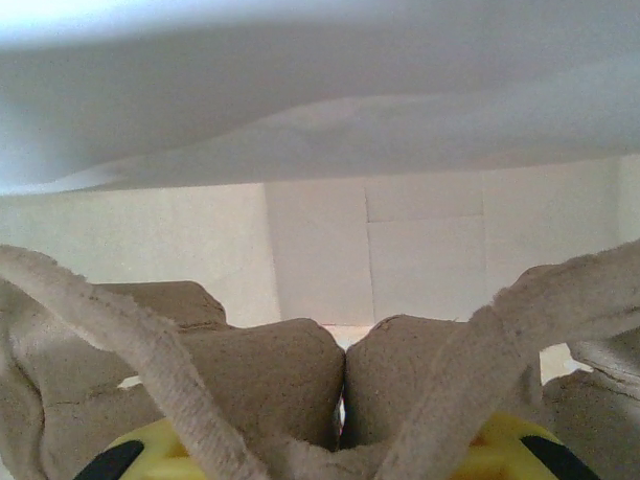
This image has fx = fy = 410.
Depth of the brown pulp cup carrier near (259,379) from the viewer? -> Approximately 7.3 cm.
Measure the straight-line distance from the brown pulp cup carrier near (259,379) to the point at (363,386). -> About 2.0 cm apart.
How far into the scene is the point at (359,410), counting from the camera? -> Close to 7.7 cm.
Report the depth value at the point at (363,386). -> Depth: 7.8 cm.
